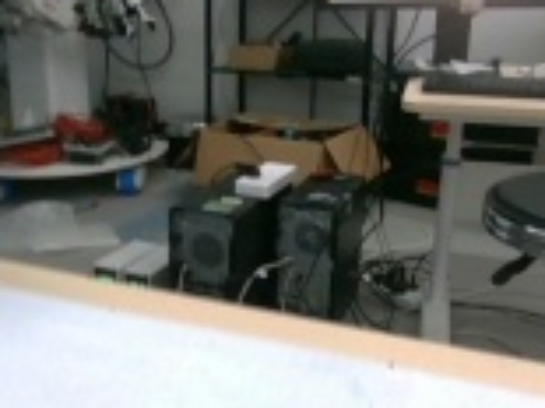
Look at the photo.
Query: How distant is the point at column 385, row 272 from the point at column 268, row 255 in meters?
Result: About 0.49 meters.
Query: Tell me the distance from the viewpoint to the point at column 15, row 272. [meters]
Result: Looks like 0.61 meters.
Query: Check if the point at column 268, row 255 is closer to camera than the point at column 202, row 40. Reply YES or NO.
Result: YES
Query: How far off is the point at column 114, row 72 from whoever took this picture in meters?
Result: It's about 3.84 meters away.
